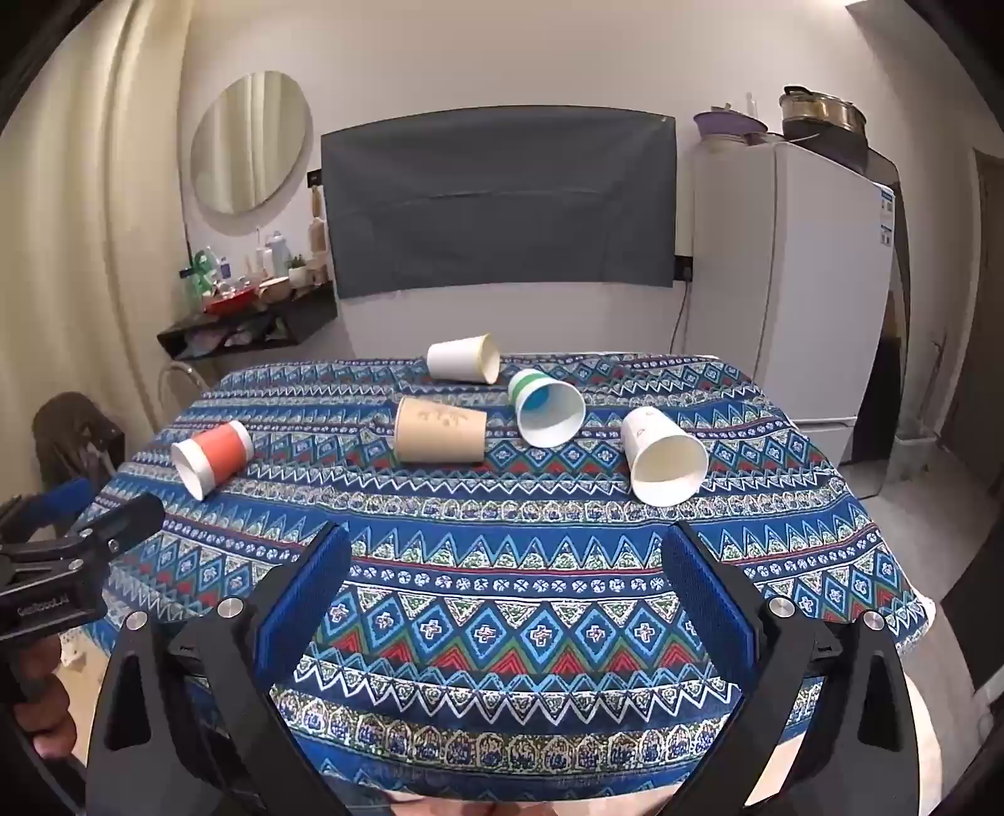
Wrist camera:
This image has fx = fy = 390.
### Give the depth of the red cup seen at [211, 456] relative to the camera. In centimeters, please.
About 33.7 cm

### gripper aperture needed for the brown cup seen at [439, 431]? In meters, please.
About 0.061 m

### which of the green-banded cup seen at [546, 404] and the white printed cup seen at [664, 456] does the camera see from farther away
The green-banded cup

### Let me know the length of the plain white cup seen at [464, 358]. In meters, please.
About 0.110 m

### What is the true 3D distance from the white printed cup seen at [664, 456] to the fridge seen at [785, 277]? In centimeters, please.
About 68.8 cm

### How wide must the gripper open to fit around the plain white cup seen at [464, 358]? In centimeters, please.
About 6.2 cm

